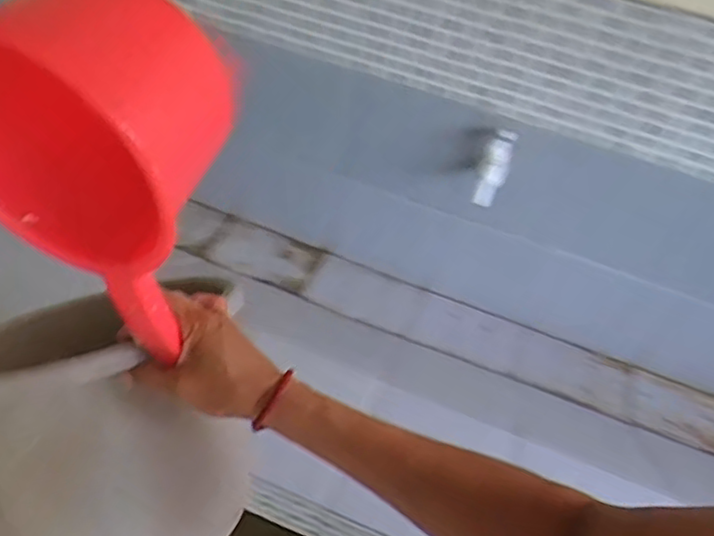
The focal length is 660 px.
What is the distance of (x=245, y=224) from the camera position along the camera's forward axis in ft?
4.376

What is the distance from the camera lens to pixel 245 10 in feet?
3.380

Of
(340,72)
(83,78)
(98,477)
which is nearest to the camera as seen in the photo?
(83,78)

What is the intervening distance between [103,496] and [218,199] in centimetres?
84.6

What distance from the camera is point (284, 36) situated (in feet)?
3.414

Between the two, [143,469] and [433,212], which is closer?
[143,469]

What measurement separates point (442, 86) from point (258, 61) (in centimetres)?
31.1

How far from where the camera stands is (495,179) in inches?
39.62

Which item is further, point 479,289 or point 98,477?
point 479,289

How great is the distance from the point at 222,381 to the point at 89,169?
16.4 cm

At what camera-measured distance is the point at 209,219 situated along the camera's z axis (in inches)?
52.07

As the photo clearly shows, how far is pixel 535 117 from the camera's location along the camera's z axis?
974 millimetres

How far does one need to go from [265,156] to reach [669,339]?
769mm

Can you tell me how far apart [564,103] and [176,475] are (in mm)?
718

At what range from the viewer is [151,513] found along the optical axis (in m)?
0.550

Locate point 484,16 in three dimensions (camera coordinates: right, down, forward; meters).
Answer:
(0.176, -0.348, 0.921)

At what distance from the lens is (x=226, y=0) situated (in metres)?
1.044

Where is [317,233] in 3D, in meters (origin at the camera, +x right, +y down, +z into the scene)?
(-0.076, -0.067, 1.282)

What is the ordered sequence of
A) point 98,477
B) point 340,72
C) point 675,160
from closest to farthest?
point 98,477
point 675,160
point 340,72

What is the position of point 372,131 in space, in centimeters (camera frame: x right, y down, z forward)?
(2.6, -22.8, 111.0)

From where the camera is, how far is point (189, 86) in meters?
0.404

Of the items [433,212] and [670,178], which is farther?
[433,212]

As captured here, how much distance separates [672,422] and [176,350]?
102.1 cm
